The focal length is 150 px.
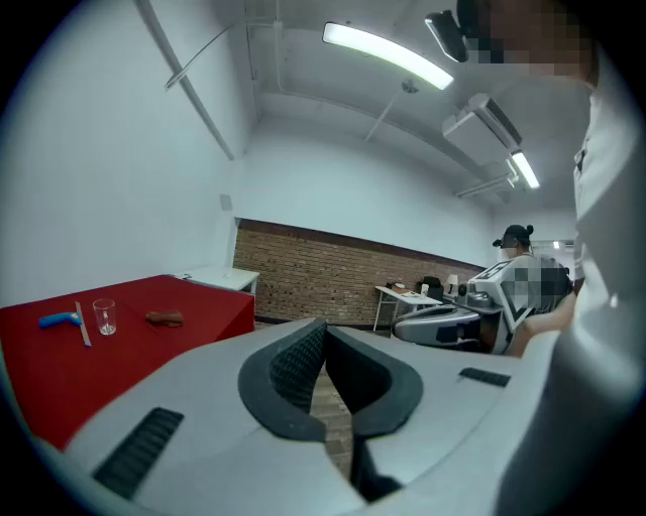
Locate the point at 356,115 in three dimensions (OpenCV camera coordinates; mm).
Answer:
(481, -2001, 1746)

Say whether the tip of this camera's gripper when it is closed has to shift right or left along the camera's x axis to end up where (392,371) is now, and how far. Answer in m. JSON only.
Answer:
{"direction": "right", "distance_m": 0.020}

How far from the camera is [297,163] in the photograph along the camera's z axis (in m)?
1.924

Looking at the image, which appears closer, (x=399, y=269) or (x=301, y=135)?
(x=301, y=135)

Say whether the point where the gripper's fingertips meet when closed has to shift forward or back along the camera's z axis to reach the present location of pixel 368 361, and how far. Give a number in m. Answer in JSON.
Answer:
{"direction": "back", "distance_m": 0.049}

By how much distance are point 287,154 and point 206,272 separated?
181.1cm

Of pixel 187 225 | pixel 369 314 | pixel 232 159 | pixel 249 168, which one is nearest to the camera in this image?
pixel 187 225

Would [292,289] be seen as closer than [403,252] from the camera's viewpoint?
Yes

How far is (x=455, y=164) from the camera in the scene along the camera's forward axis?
2.162 m

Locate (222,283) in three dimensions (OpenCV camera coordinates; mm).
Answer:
(-809, 254, 1074)

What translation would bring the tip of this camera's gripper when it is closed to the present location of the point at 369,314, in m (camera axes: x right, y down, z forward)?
(0.725, 0.949, 2.148)

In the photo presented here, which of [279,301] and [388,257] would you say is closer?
[279,301]

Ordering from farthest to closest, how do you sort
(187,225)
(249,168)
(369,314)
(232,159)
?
1. (369,314)
2. (249,168)
3. (232,159)
4. (187,225)

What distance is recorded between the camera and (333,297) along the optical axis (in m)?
2.159

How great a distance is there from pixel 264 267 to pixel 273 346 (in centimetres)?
208.0

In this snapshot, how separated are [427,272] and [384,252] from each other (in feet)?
3.370

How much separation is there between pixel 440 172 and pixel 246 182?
3497 millimetres

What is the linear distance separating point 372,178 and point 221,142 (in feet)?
6.738

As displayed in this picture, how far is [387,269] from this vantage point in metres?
2.295

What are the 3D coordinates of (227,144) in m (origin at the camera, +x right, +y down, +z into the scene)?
(-1.086, -1.219, 1.334)

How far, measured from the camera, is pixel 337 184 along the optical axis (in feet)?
6.641

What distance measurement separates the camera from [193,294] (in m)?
0.728

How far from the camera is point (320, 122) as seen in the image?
1.972 m

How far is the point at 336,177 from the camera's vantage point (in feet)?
6.638

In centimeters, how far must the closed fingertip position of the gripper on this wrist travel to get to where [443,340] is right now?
13.8

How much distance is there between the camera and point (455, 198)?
2474 millimetres

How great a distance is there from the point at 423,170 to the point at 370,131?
1.245 m
